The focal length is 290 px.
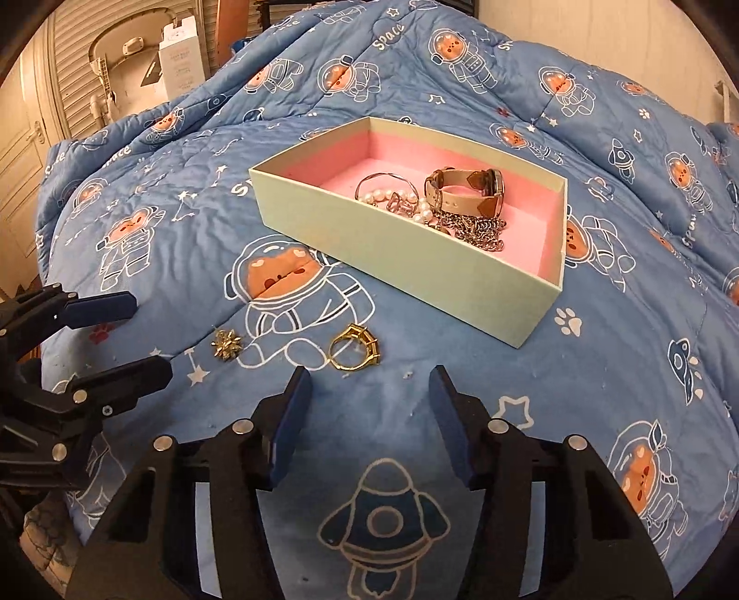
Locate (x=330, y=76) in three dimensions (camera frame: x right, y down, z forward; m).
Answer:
(-0.064, -0.367, 0.362)

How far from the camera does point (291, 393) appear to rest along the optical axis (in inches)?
3.72

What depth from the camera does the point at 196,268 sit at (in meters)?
0.17

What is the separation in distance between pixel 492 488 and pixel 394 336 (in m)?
0.10

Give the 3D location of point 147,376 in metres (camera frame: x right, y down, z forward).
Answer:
(-0.100, 0.036, 0.096)

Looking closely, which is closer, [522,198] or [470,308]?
[470,308]

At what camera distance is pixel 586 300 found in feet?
0.50

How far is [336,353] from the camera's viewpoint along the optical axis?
0.450ft

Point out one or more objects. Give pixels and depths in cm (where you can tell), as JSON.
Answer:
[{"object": "ring", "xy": [354, 353]}, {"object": "box", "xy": [407, 249], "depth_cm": 13.9}, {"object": "blanket", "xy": [416, 388], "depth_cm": 12.5}]

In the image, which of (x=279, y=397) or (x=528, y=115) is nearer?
(x=279, y=397)

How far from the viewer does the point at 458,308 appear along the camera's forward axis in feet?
0.48

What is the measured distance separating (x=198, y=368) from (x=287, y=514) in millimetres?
87

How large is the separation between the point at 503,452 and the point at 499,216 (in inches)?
8.01

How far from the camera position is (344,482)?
96 mm

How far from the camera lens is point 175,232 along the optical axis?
19.8 centimetres

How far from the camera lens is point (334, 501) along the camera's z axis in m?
0.09

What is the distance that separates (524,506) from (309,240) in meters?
0.18

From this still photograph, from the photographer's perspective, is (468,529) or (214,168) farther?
(214,168)
